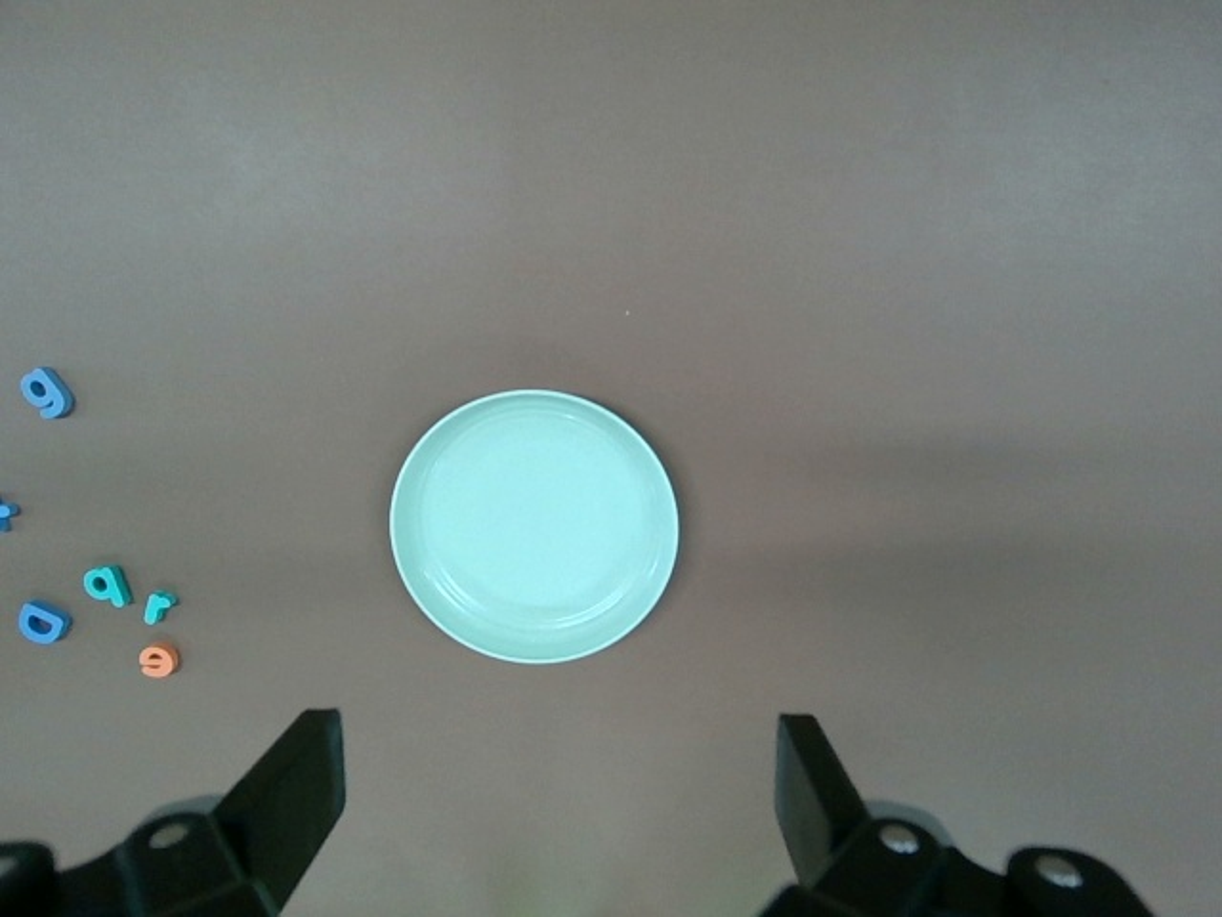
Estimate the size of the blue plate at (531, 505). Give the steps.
Physical size ~ 19.9 cm
Edges: (390, 526), (676, 526)
Size in the image = 676 - 390 = 286 px
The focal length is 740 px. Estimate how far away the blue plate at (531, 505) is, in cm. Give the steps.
Depth = focal length * physical size / size in the image = 740 * 19.9 / 286 = 51.5 cm
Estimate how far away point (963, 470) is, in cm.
51.7
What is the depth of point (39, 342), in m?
0.508
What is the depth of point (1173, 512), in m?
0.521
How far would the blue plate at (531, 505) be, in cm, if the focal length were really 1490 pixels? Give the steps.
Depth = focal length * physical size / size in the image = 1490 * 19.9 / 286 = 103.7 cm
